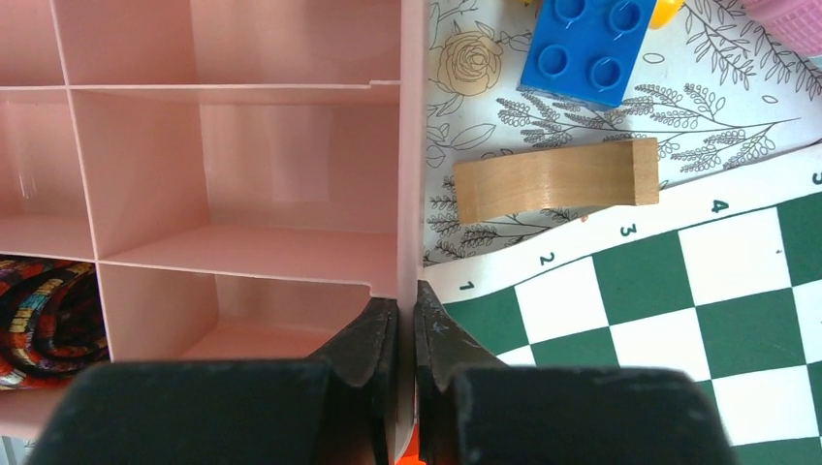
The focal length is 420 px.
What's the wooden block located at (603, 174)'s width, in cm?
2.3 cm
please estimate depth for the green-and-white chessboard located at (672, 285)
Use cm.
18.2 cm
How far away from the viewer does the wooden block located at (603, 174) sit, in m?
0.162 m
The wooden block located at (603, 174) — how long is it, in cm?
7.4 cm
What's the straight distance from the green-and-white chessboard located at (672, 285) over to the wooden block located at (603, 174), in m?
0.064 m
